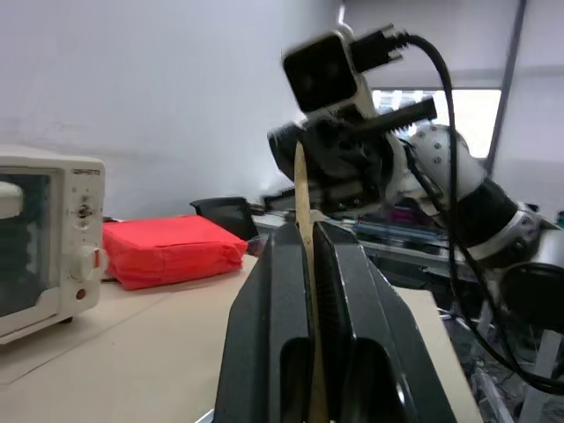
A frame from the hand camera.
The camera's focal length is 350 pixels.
Looking at this photo, is pixel (19,315) farther from the camera than pixel (510,223)? (yes/no)
=> yes
Find out if pixel (55,188) is farther than 80 centimetres from the camera
(yes/no)
=> no
Depth estimate for pixel (427,130), please. Use a full sentence.
=> Pixel (427,130) sits 27.4 centimetres from the camera.
Please compare pixel (341,199) and pixel (471,404) and say which is nearer to the camera. Use a full sentence.
=> Of pixel (341,199) and pixel (471,404), the camera is closer to pixel (341,199).
distance from camera to pixel (404,340)? Use a full sentence.
=> The scene depth at pixel (404,340) is 6.1 centimetres.
